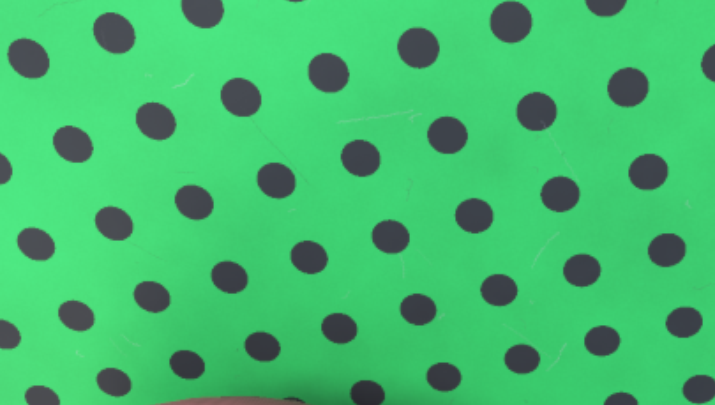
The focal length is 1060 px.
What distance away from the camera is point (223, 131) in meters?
0.286

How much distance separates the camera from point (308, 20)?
27.0 cm

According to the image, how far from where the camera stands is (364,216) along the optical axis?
0.290 m

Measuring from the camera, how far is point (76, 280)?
0.312m

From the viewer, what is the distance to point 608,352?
297mm
